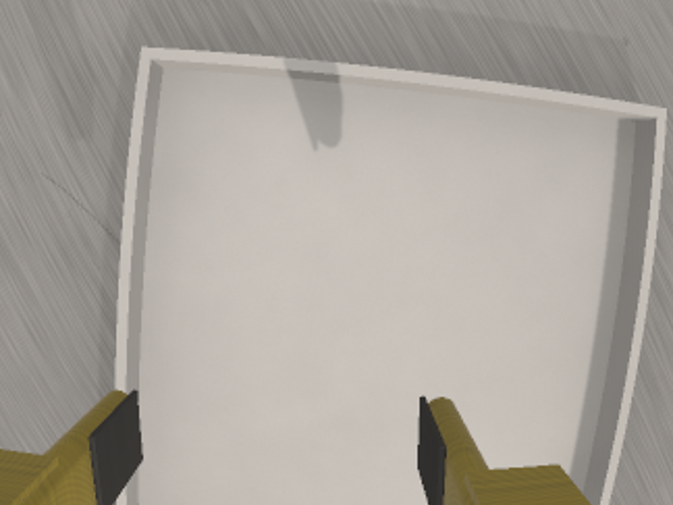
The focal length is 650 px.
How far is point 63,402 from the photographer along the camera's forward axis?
0.708ft

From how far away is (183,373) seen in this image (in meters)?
0.212

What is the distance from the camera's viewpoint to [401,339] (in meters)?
0.212

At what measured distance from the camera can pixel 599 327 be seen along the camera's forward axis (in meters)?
0.213

